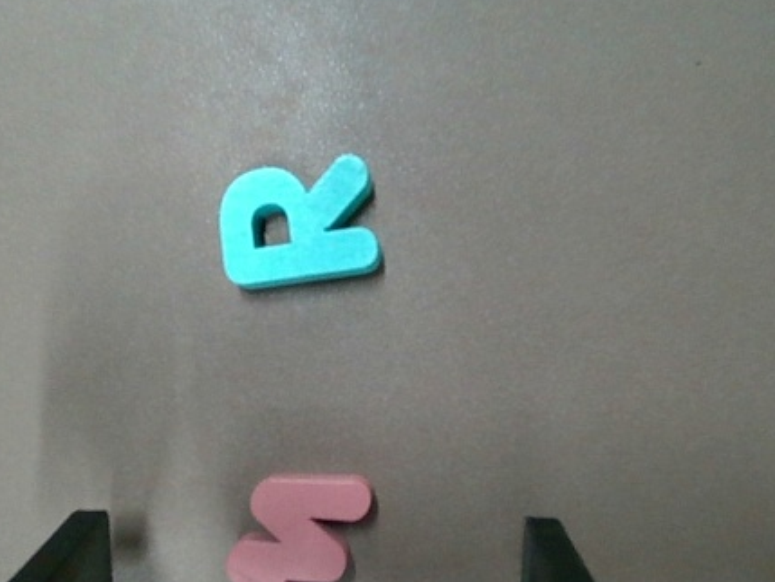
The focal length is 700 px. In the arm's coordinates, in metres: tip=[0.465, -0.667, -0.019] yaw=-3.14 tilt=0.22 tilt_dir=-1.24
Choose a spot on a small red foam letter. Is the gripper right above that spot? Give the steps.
Small red foam letter: pixel (270, 570)
Spot straight below the gripper: (317, 552)
Offset right in the image ≈ -0.008 m
Offset up in the image ≈ 0.001 m
Image right, in the arm's axes = (cos(yaw), sin(yaw)) = (cos(-3.14), sin(-3.14)) = (-1.000, -0.002)
Image up, in the arm's axes = (-sin(yaw), cos(yaw)) = (0.002, -1.000)
Move = offset right * image right + offset up * image up = -0.008 * (-1.000, -0.002) + 0.001 * (0.002, -1.000) = (0.008, -0.001) m
Target = tip + move = (0.465, -0.667) + (0.008, -0.001) = (0.473, -0.668) m
Distance to move = sqrt(0.008^2 + (-0.001)^2) = 0.008 m
Lined up (within 0.02 m)? 0.008 < 0.02, so yes
